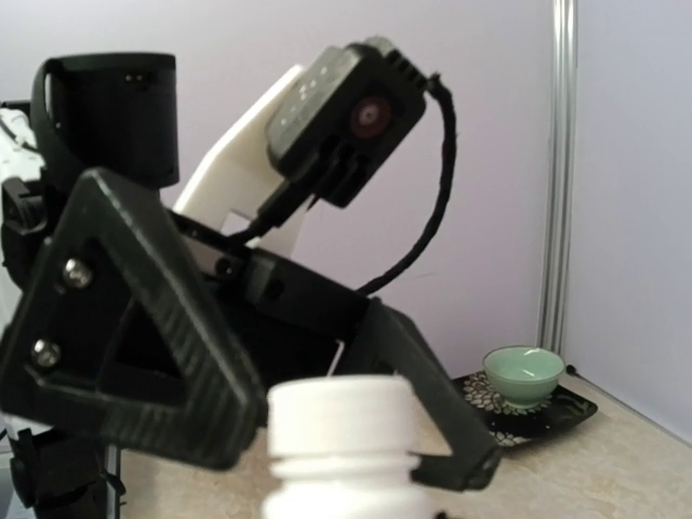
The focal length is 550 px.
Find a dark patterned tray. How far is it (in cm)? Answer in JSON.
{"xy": [551, 412], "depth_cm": 74.0}
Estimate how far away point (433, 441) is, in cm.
68.6
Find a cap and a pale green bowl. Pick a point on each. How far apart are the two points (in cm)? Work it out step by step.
Cap: pixel (343, 418), depth ≈ 8.3 cm
Pale green bowl: pixel (523, 374), depth ≈ 79.7 cm
Offset in the image plane ≈ 31.2 cm
Depth offset = 79.7 − 8.3 = 71.4 cm
Straight-line distance = √(offset in the image plane² + depth offset²) = √(31.2² + 71.4²) = 77.9 cm
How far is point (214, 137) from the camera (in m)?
0.69
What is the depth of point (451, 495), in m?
0.60
